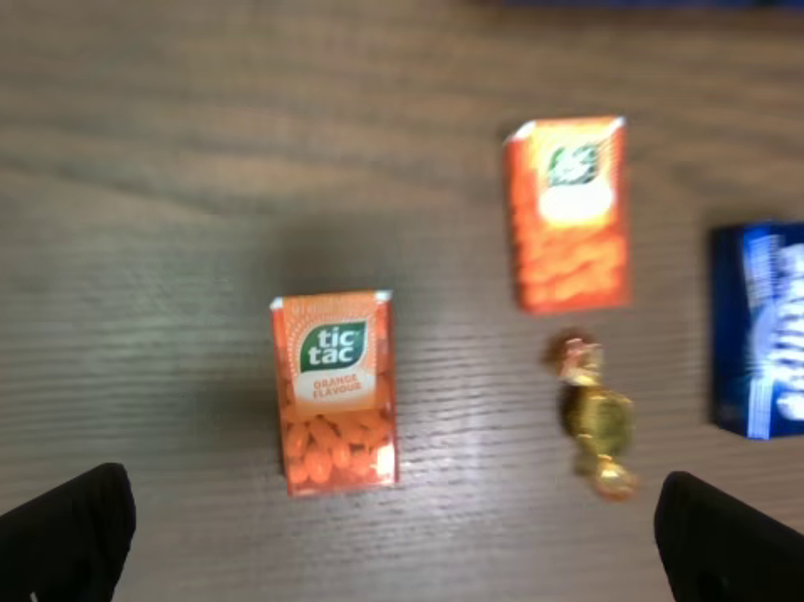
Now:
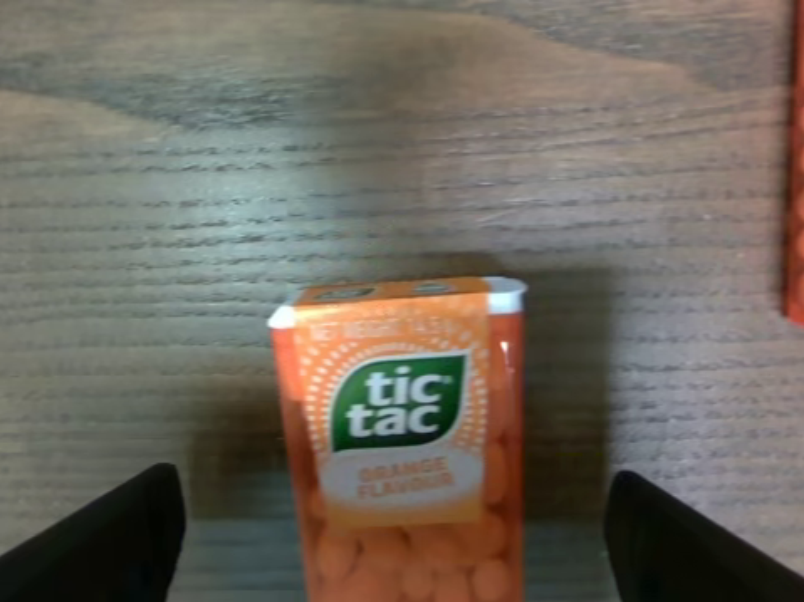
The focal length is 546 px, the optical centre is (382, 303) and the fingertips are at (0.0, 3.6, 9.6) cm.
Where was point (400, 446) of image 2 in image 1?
[334, 369]
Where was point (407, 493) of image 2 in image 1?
[337, 394]
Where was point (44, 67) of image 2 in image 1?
[149, 183]
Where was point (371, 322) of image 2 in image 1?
[321, 305]
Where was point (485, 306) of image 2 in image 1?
[372, 298]
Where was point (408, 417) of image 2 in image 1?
[338, 353]
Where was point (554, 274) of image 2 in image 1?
[403, 290]
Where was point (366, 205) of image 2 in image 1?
[310, 257]
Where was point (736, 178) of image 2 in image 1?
[489, 245]
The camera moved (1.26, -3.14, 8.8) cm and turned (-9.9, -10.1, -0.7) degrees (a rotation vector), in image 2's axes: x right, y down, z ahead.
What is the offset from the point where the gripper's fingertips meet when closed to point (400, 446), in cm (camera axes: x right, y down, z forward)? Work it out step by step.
In image 1: (334, 369)
Lens distortion: small
Corrected for the turn = (334, 369) rotated by (9.9, 10.1, 0.7) degrees = (431, 274)
Shift in y = 274 − 446 = -172 px
Pixels from centre = 274 − 303 = -29 px
Depth = (focal length × move down − pixels from centre × move ahead) / shift = (546 × (-3.14) − (-29) × 8.8) / (-172) = (-1714.44 − (-255.2)) / (-172) = -1459.24 / (-172) = 8.5 cm
Right of the camera = (x − centre x) × depth / focal length = (400 − 382) × 8.5 / 546 = 0.3 cm
Down from the camera = (y − centre y) × depth / focal length = (446 − 303) × 8.5 / 546 = 2.2 cm
From the fingertips = (right, down, depth) − fingertips = (0.3, 2.2, 8.5) − (0.0, 3.6, 9.6) = (0.3, -1.4, -1.1) cm
Between the fingers? maybe
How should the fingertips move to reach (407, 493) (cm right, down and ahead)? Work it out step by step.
In image 1: (337, 394)
Lens distortion: small
Corrected for the turn = (337, 394) rotated by (9.9, 10.1, 0.7) degrees = (433, 299)
Shift in y = 299 − 493 = -194 px
Pixels from centre = 299 − 303 = -4 px
Depth = (focal length × move down − pixels from centre × move ahead) / shift = (546 × (-3.14) − (-4) × 8.8) / (-194) = (-1714.44 − (-35.2)) / (-194) = -1679.24 / (-194) = 8.7 cm
Right of the camera = (x − centre x) × depth / focal length = (407 − 382) × 8.7 / 546 = 0.4 cm
Down from the camera = (y − centre y) × depth / focal length = (493 − 303) × 8.7 / 546 = 3.0 cm
From the fingertips = (right, down, depth) − fingertips = (0.4, 3.0, 8.7) − (0.0, 3.6, 9.6) = (0.4, -0.6, -0.9) cm
Between the fingers? yes
